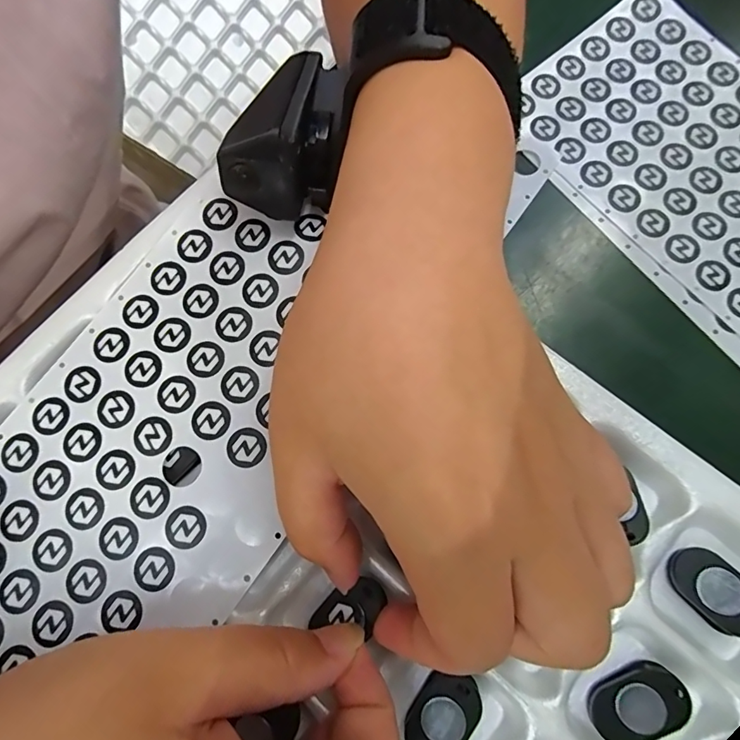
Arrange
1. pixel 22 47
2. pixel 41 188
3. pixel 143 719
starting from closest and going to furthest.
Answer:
pixel 143 719 < pixel 22 47 < pixel 41 188

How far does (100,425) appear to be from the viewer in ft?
0.549

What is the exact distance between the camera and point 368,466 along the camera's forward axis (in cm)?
11.0

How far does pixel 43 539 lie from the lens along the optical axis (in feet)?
0.515

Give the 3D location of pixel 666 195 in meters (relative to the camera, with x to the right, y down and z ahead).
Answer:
(0.132, -0.078, 0.225)

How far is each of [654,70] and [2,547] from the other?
1.135 feet

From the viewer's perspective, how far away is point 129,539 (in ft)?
0.516

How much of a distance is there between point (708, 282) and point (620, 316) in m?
0.038

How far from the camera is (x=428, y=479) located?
0.105 metres

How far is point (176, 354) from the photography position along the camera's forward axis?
175 millimetres

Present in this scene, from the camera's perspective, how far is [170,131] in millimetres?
683

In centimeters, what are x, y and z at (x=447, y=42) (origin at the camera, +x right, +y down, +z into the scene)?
(2.1, -9.3, 13.9)

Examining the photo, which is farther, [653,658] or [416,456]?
[653,658]

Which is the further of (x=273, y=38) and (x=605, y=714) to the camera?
(x=273, y=38)

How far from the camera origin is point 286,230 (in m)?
0.186

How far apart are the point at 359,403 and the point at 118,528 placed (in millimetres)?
107

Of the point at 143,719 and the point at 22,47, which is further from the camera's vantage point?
the point at 22,47

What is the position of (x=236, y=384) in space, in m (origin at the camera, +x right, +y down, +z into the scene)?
(-0.050, 0.005, 0.172)

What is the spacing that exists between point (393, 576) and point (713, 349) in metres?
0.162

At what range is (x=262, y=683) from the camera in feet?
0.398

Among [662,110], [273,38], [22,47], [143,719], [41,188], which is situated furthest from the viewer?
[273,38]

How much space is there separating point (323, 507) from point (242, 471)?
0.144 ft

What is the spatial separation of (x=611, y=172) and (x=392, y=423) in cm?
19.0
